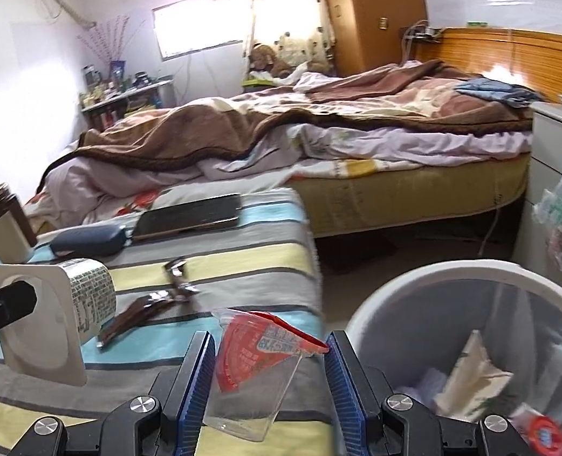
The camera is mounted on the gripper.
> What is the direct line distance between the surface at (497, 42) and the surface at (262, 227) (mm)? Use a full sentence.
The segment joining the surface at (497, 42) and the surface at (262, 227) has a length of 1553 millimetres.
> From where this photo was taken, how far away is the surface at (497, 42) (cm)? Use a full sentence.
From the lens, the surface at (497, 42) is about 113.3 centimetres away.
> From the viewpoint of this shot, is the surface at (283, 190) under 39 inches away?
yes
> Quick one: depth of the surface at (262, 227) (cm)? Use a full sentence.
From the viewpoint of this photo, the surface at (262, 227) is 39.9 centimetres away.
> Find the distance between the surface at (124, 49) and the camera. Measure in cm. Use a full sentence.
The surface at (124, 49) has a depth from the camera of 242.1 centimetres.
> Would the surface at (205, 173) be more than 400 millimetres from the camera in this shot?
yes
